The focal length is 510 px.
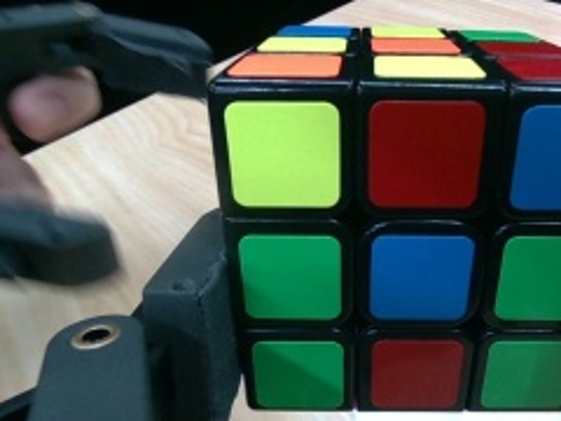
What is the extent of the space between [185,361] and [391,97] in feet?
0.14

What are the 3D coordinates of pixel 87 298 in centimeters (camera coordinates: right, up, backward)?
(-11.0, -5.1, -31.7)

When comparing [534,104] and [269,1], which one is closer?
[534,104]

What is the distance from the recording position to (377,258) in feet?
0.24

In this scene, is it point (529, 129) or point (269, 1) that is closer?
point (529, 129)

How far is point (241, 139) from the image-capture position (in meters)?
0.07

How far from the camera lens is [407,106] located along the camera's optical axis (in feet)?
0.21

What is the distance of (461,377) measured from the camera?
81 millimetres

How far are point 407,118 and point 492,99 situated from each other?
0.01 metres

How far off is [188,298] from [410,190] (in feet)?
0.11

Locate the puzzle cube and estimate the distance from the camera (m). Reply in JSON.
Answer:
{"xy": [417, 253], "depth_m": 0.073}

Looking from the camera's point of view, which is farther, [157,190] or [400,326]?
[157,190]

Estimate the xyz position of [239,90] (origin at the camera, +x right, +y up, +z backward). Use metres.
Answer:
(-0.005, 0.016, -0.067)

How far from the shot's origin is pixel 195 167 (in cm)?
39.1

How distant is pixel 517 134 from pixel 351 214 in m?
0.03

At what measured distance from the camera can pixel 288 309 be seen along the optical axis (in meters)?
0.08

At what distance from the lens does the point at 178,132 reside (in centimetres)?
43.6

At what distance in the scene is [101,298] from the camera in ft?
1.03
